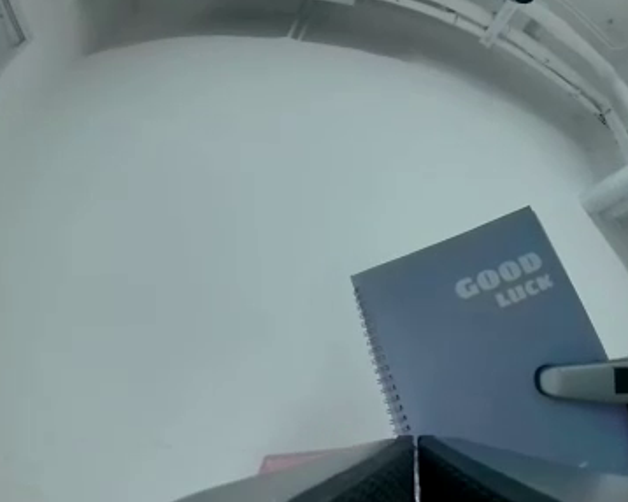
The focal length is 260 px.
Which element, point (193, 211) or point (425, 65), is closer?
point (193, 211)

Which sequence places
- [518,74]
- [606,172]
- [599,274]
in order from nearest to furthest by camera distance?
[599,274]
[606,172]
[518,74]

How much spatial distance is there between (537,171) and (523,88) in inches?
30.47

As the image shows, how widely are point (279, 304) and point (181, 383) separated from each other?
296 mm

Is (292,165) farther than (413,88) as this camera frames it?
No

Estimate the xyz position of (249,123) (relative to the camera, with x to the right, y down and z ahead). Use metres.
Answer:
(-0.232, -0.431, 0.937)

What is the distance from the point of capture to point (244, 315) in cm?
65.3

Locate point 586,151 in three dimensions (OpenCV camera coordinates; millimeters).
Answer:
(1631, -766, 1106)

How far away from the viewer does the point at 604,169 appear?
3.256 feet

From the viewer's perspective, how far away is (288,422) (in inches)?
21.46

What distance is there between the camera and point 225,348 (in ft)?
2.02

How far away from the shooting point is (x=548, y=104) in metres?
1.24

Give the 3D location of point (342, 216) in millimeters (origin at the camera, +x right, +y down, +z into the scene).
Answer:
(80, -100, 782)

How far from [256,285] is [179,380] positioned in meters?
0.29

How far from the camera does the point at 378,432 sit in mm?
530

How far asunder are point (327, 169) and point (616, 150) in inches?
68.42

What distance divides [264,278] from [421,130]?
0.80 meters

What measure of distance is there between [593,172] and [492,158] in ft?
3.01

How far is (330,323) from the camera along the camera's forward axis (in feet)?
2.12

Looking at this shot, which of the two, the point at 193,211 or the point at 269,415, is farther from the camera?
the point at 193,211

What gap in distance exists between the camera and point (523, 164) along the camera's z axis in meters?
0.96

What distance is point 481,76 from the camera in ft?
3.99

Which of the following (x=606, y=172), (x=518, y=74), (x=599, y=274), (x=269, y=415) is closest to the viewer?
(x=269, y=415)
